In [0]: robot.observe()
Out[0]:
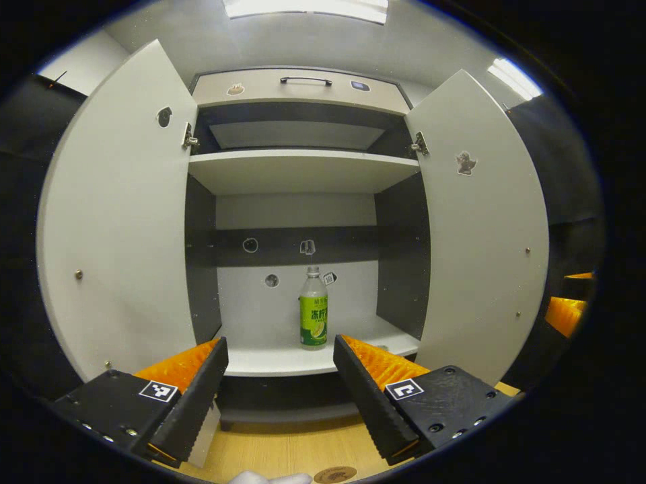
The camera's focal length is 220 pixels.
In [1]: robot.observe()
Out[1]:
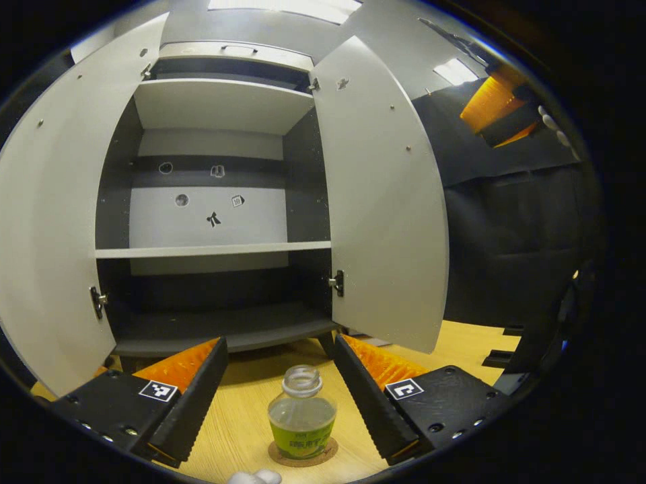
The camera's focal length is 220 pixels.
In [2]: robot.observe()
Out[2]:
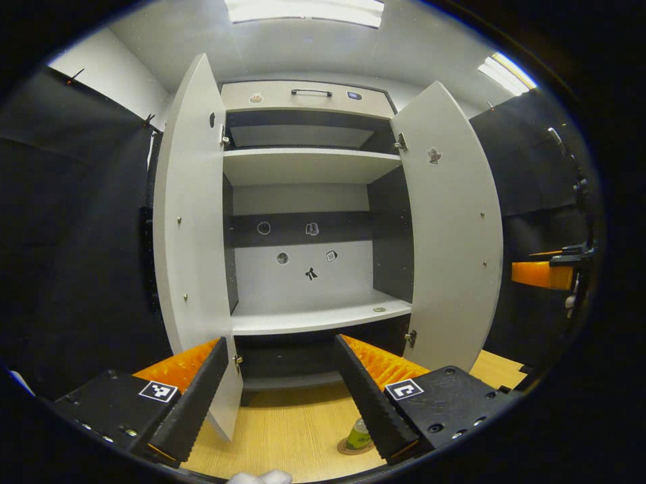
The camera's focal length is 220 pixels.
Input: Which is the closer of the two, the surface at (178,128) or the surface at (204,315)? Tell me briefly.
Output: Looks like the surface at (178,128).
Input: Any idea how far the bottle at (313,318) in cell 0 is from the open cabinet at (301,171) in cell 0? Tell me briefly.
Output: Close to 354mm.
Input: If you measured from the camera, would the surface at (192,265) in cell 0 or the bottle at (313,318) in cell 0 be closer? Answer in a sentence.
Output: The surface at (192,265) in cell 0 is nearer.
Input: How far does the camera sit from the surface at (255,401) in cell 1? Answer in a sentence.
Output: The surface at (255,401) in cell 1 sits about 292mm away.
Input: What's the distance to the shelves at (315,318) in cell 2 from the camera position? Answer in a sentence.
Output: It's 506mm away.
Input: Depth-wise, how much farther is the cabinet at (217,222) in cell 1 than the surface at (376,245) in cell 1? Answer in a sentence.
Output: The cabinet at (217,222) in cell 1 is 220mm farther back.
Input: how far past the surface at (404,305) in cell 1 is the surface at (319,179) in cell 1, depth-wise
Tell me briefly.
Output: About 203mm further away.
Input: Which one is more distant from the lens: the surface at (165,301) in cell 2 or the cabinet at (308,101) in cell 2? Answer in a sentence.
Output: My answer is the cabinet at (308,101) in cell 2.
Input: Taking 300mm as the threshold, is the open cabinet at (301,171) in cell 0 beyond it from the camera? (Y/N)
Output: Y.
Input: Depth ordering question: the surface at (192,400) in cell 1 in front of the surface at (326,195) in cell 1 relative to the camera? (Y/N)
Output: Y.
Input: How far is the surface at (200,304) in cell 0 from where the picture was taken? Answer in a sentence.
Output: The surface at (200,304) in cell 0 sits about 402mm away.
